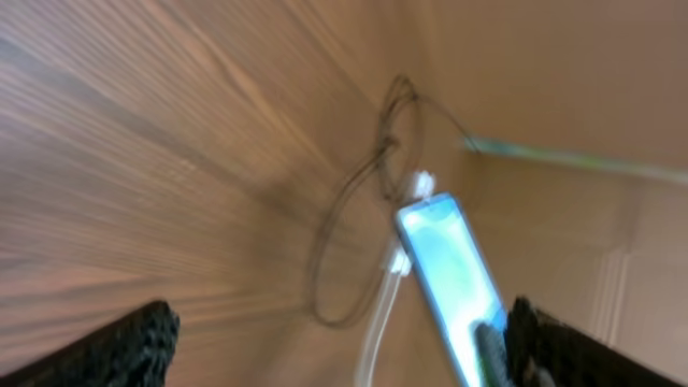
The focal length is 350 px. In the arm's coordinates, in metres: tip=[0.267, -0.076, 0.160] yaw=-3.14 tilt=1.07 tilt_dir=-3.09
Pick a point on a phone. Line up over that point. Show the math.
Phone: at (438, 241)
Where the gripper would land: (36, 191)
Error right in the picture ≈ 0.177 m
Error up in the picture ≈ -0.072 m
Picture right, in the arm's axes = (cos(yaw), sin(yaw)) = (cos(-3.14), sin(-3.14)) = (-1.000, -0.002)
Picture up, in the arm's axes = (-sin(yaw), cos(yaw)) = (0.002, -1.000)
Move = error right × picture right + error up × picture up = 0.177 × (-1.000, -0.002) + (-0.072) × (0.002, -1.000) = (-0.177, 0.072) m
Goal = tip + move = (0.267, -0.076) + (-0.177, 0.072) = (0.090, -0.004) m
Length of the move = √((-0.177)² + 0.072²) = 0.191 m
Lined up already (within 0.02 m)? 0.191 ≥ 0.02, so no
